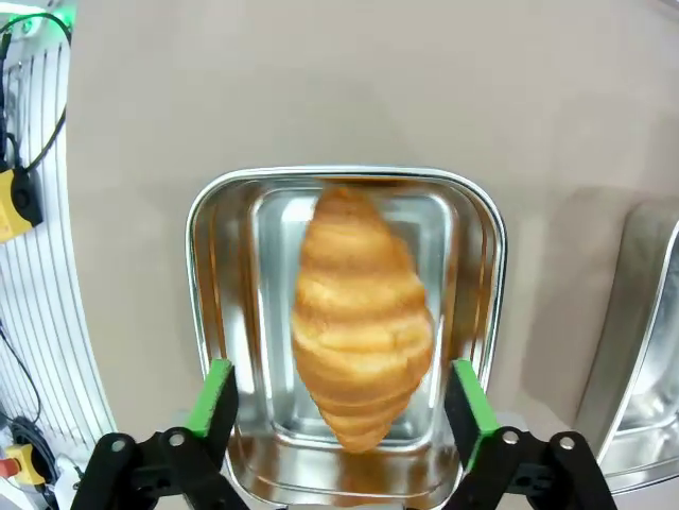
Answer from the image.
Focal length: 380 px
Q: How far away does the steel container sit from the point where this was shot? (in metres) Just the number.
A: 0.153
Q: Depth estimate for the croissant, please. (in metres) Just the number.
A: 0.151
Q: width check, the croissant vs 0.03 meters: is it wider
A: Yes
